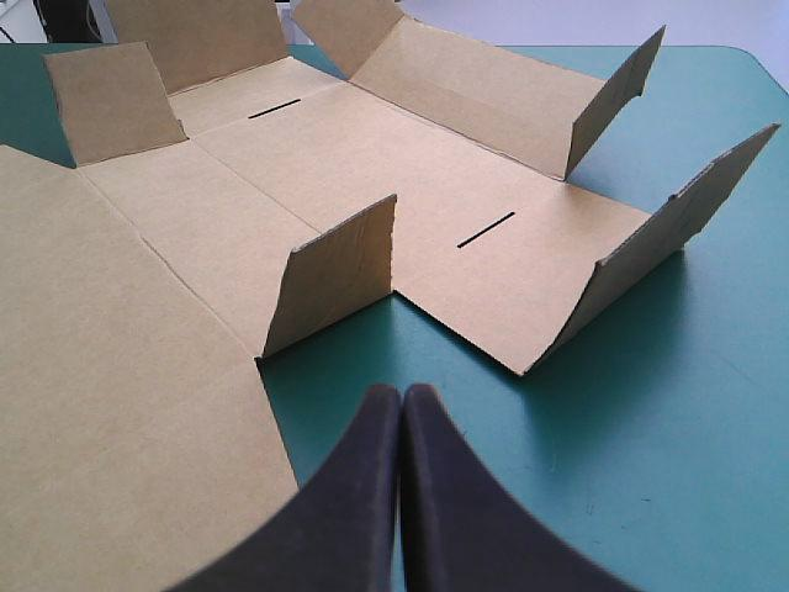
**Left or right of the gripper: the box @ (433, 186)?**
Right

**Robot self-check: advance 0.16 meters in gripper direction; still short of the box @ (433, 186)? Reply YES or NO.**
YES

